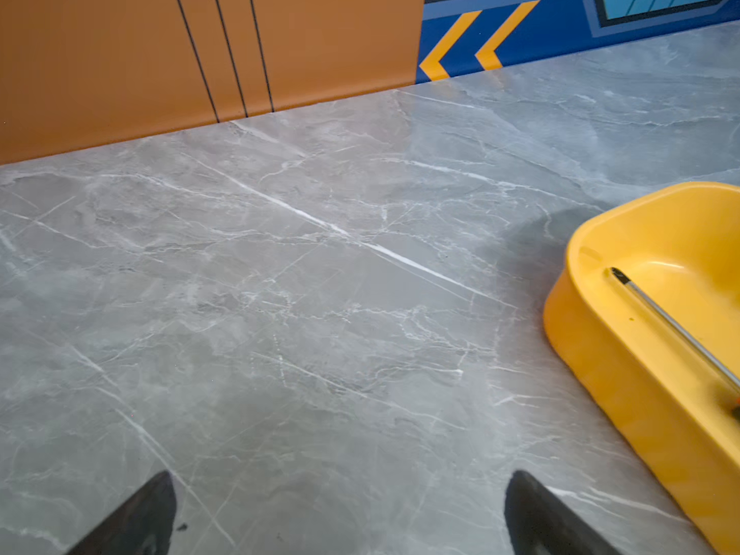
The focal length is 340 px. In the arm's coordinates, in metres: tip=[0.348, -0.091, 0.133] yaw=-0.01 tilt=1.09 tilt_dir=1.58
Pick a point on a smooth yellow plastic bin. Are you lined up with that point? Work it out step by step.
Smooth yellow plastic bin: at (736, 262)
Where the gripper would land if lowered vertically: (349, 530)
Offset right in the image ≈ 0.279 m
Offset up in the image ≈ 0.144 m
Image right, in the arm's axes = (cos(yaw), sin(yaw)) = (cos(-0.01), sin(-0.01)) = (1.000, -0.010)
Image up, in the arm's axes = (-sin(yaw), cos(yaw)) = (0.010, 1.000)
Move = offset right * image right + offset up * image up = 0.279 * (1.000, -0.010) + 0.144 * (0.010, 1.000) = (0.280, 0.141) m
Target = tip + move = (0.348, -0.091) + (0.280, 0.141) = (0.628, 0.050) m
Distance to move = sqrt(0.280^2 + 0.141^2) = 0.313 m
Lined up (within 0.02 m)? 0.313 >= 0.02, so no
